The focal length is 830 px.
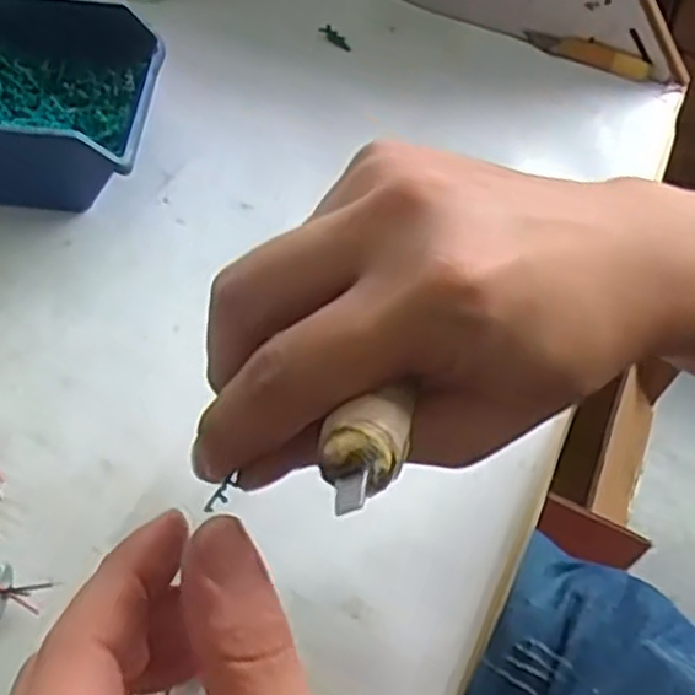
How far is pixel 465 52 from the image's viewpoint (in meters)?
0.530

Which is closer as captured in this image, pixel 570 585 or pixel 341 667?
pixel 341 667

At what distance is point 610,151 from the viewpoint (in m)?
0.502

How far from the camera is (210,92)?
1.569ft

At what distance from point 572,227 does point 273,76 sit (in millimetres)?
322

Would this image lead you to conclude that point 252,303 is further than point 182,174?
No

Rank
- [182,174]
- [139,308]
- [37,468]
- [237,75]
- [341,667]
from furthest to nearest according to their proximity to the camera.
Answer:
[237,75] > [182,174] > [139,308] > [37,468] > [341,667]

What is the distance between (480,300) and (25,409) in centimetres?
23.8

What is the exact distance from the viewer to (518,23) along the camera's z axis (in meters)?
0.534

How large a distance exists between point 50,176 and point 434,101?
0.755ft

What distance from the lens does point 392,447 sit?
185mm

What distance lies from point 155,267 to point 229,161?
0.084m

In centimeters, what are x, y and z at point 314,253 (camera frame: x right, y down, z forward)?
(-0.8, -2.3, 20.0)

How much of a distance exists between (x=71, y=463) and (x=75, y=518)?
0.083 ft

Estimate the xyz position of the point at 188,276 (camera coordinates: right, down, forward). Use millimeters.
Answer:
(-76, -34, 394)

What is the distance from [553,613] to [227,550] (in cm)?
33.4

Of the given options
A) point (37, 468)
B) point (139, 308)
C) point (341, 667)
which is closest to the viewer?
point (341, 667)

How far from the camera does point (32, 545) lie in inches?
12.33

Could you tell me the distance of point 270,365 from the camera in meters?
0.192

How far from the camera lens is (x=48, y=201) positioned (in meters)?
0.412

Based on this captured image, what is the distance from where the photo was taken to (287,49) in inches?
20.04

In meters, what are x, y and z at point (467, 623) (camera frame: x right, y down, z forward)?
(0.045, 0.103, 0.319)

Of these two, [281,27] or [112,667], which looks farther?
[281,27]
